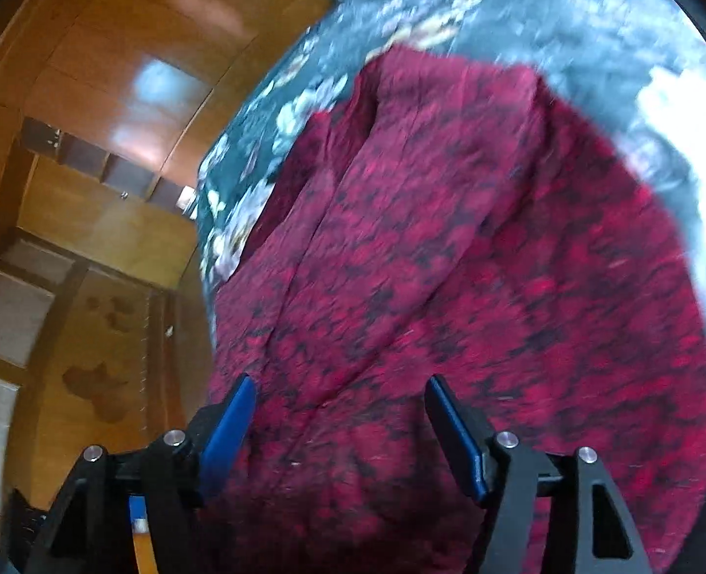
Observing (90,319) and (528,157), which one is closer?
(528,157)

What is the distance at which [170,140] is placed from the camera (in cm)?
162.4

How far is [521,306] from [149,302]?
2.996m

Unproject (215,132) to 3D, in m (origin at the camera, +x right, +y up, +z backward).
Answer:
(-0.938, 1.099, -1.760)

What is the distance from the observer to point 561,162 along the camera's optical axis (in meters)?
0.134

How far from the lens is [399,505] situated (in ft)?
0.339

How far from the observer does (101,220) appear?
2001 millimetres

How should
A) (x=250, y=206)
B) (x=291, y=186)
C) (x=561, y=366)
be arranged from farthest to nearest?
(x=250, y=206) → (x=291, y=186) → (x=561, y=366)

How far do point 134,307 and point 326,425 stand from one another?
2787 millimetres

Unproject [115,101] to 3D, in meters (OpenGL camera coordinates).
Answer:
(-1.543, 1.280, -1.245)

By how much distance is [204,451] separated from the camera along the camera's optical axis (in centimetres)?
6.7

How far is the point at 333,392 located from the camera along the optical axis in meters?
0.149

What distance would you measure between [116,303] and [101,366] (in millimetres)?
774

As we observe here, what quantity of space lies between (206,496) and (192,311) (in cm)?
241.8

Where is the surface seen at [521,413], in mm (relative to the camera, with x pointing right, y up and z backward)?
(72, -52, -105)

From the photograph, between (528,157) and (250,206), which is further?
(250,206)

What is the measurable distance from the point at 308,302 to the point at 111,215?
9.561ft

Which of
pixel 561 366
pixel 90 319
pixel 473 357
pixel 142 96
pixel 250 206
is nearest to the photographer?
pixel 561 366

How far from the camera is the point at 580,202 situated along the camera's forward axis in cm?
12.2

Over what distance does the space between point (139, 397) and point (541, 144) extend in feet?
7.147

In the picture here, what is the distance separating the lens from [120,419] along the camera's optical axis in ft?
4.130

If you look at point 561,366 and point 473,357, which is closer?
point 561,366

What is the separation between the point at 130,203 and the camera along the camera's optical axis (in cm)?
208.4
